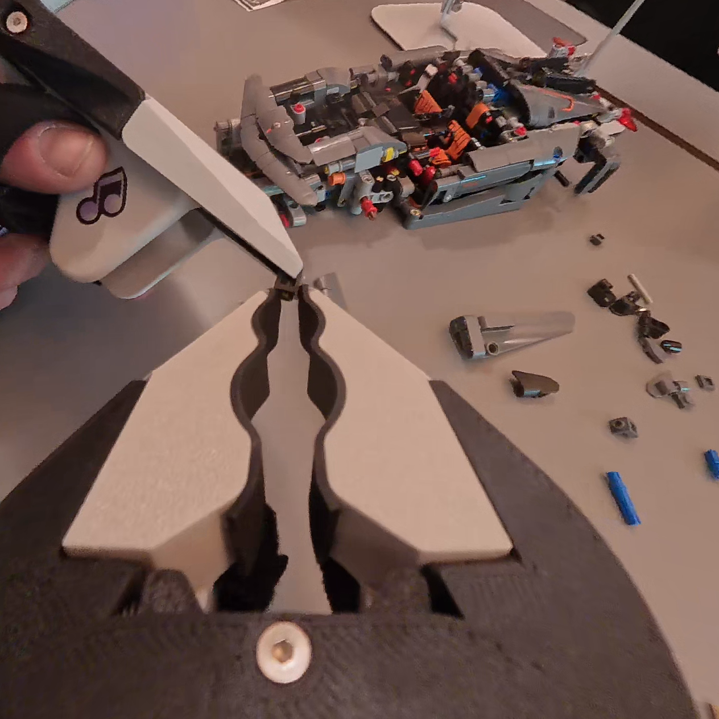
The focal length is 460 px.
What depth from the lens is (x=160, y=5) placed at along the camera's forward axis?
33.8 cm

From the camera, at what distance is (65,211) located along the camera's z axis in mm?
129

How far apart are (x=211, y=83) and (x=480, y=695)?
1.212 ft

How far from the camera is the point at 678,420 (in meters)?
0.284

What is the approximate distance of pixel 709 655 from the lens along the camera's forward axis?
22.0cm

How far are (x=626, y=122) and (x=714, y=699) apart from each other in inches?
13.02

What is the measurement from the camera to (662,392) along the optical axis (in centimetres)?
28.7

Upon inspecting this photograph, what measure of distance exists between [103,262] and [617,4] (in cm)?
127.7

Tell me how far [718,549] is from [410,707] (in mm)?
259

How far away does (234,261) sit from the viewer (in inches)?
9.37

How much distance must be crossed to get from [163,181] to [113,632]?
0.393 feet

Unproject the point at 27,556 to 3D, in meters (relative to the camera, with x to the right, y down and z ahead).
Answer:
(-0.046, 0.027, 0.057)

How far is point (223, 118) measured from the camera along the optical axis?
0.294m

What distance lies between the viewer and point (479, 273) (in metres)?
0.295

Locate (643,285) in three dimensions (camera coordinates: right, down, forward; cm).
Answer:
(18.2, -5.2, 33.9)

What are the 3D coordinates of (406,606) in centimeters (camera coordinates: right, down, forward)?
(0.5, 3.0, 6.0)

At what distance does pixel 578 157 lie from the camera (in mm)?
363
